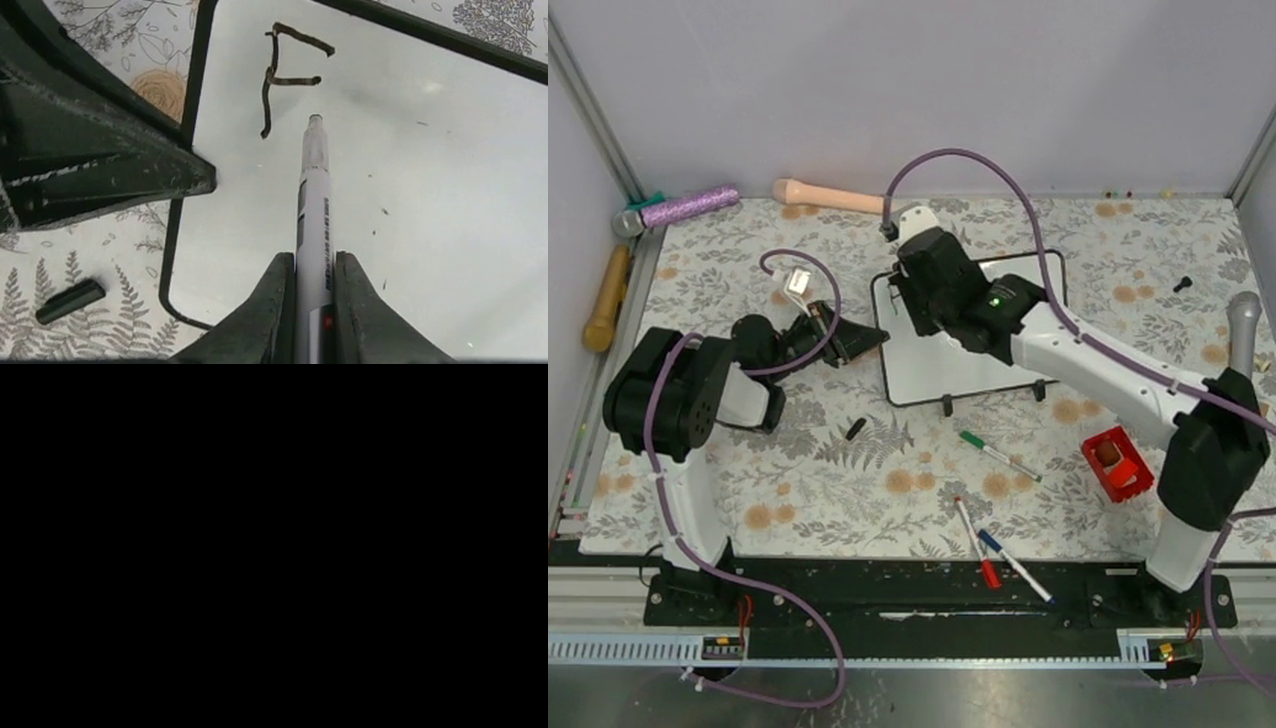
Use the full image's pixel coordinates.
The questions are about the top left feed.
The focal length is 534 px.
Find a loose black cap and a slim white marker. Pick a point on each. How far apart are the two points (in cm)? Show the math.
Loose black cap: pixel (70, 301), depth ≈ 32.4 cm
Slim white marker: pixel (313, 208), depth ≈ 14.6 cm
Difference across the image ≈ 16.1 cm
Depth difference = 32.4 - 14.6 = 17.8 cm
Straight-line distance = √(difference across the image² + depth difference²) = √(16.1² + 17.8²) = 24.0 cm
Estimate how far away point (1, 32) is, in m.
0.178
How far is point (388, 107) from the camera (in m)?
0.196
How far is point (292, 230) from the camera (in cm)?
24.5
